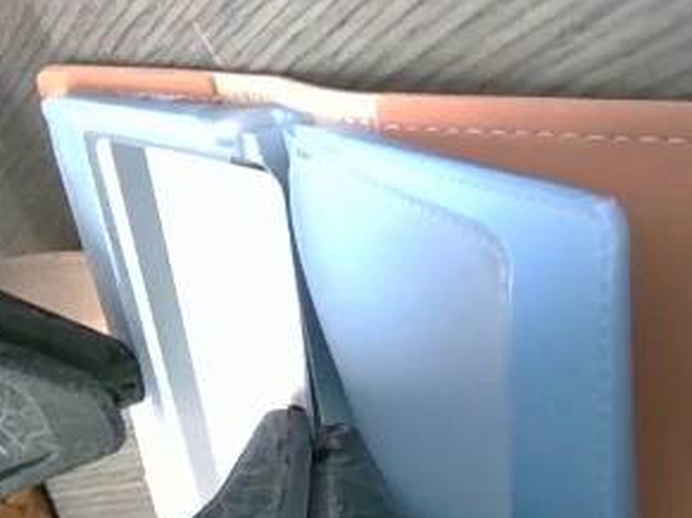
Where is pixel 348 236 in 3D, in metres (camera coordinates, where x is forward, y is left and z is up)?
(0.128, 0.000, 0.003)

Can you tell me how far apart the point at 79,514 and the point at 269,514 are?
231mm

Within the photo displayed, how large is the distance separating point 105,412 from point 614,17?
114 millimetres

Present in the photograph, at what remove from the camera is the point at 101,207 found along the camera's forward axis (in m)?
0.180

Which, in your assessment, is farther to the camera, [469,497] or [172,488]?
[172,488]

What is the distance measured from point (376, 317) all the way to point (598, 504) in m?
0.037

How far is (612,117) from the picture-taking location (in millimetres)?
105

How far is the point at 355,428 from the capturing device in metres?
0.141

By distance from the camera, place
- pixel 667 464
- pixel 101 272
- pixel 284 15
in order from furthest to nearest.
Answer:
pixel 101 272 > pixel 284 15 > pixel 667 464

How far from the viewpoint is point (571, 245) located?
102mm

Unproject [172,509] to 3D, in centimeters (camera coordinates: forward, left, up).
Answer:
(20.9, 3.6, -5.2)

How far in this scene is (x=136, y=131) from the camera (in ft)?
0.542

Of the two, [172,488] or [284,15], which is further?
[172,488]

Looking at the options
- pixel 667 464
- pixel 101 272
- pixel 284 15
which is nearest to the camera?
pixel 667 464

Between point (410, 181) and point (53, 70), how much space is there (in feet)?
0.364

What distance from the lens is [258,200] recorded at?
144 millimetres

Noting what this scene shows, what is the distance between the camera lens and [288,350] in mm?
149

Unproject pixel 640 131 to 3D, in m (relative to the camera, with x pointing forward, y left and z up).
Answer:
(0.103, -0.029, 0.013)

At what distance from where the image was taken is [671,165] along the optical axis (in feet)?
0.330

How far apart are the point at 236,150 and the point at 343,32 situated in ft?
0.074

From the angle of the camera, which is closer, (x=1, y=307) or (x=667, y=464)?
(x=667, y=464)

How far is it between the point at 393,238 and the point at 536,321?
2.2 cm

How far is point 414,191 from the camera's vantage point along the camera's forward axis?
0.116 meters
